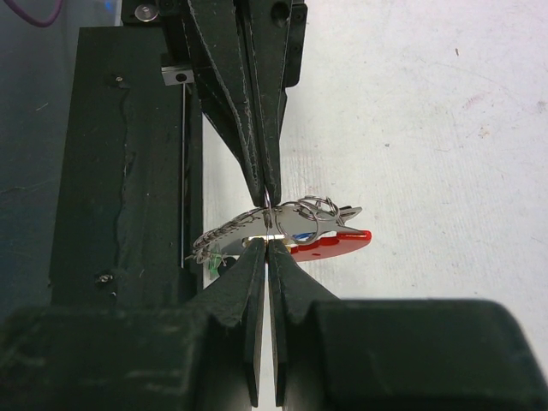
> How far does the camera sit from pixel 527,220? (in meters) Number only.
0.387
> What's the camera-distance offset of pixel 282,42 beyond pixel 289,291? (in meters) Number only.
0.053
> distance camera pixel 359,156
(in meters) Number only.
0.401
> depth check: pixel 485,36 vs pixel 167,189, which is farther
pixel 485,36
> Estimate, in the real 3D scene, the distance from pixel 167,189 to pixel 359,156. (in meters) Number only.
0.226
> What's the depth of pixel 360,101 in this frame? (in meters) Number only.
0.425
